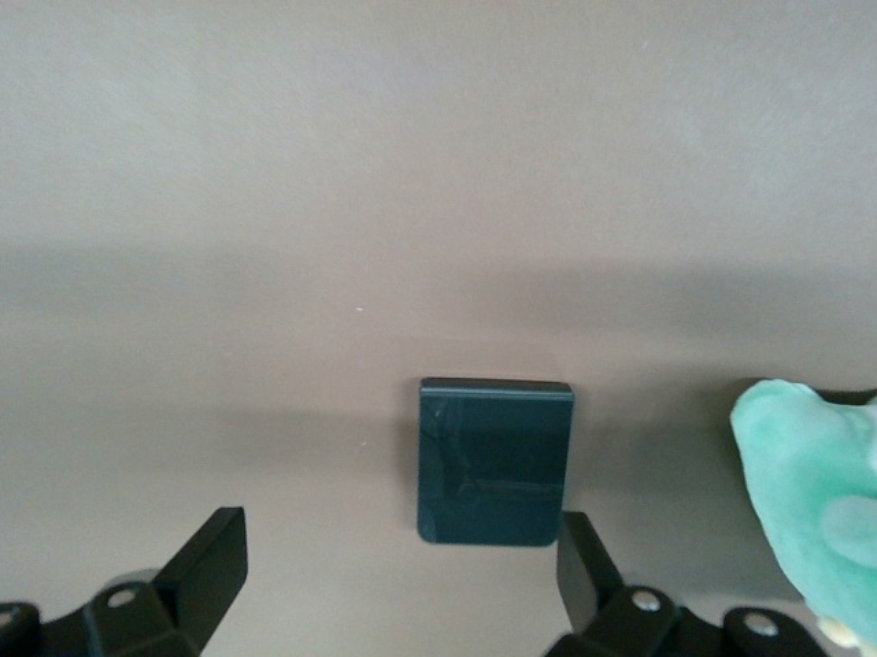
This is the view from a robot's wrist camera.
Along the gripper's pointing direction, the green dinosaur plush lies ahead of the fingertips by 4.4cm.
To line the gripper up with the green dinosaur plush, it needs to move 15.7cm right.
